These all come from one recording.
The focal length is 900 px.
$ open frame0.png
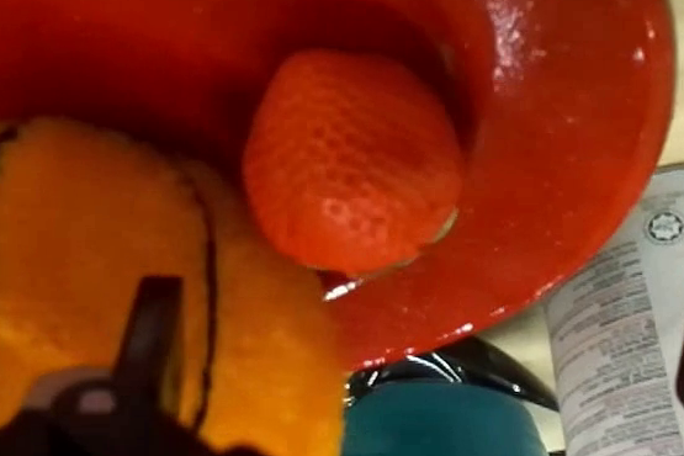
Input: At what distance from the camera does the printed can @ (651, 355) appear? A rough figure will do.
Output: Roughly 202 mm from the viewpoint.
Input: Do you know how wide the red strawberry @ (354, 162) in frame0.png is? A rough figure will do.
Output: Probably around 41 mm.
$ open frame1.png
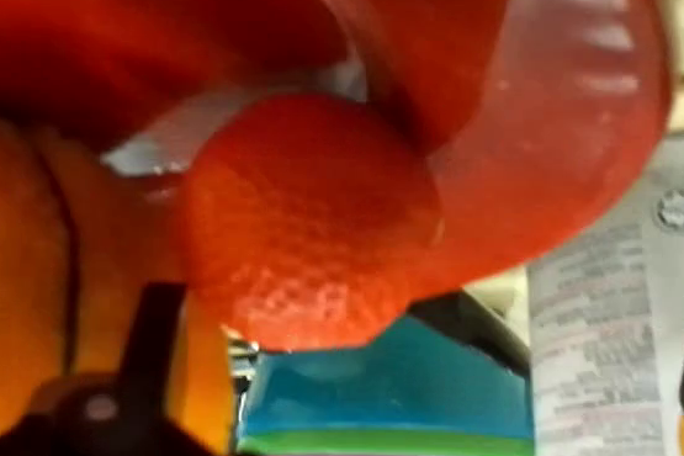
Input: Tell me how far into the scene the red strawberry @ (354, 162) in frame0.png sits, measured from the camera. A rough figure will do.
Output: Close to 160 mm.
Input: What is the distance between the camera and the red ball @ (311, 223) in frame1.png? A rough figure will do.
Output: Somewhere near 134 mm.
